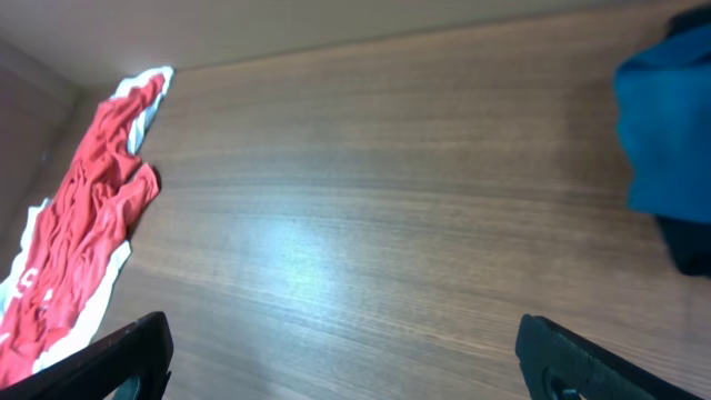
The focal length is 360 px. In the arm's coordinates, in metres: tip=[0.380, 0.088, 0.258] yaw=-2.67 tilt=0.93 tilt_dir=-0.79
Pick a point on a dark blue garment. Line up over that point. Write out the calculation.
Dark blue garment: at (662, 79)
Where the gripper would land: (464, 358)
Gap right in the image: about 0.176 m
Gap up in the image: about 0.189 m
Image right, in the arm's axes = (cos(yaw), sin(yaw)) = (cos(-2.67), sin(-2.67)) = (-0.891, -0.454)
Image up, in the arm's axes = (-sin(yaw), cos(yaw)) = (0.454, -0.891)
Move = gap right * image right + gap up * image up = 0.176 * (-0.891, -0.454) + 0.189 * (0.454, -0.891) = (-0.071, -0.248) m
New position = tip + move = (0.380, 0.088) + (-0.071, -0.248) = (0.309, -0.160) m
Distance to move = sqrt((-0.071)^2 + (-0.248)^2) = 0.258 m
Lined up already (within 0.02 m)? 0.258 >= 0.02, so no
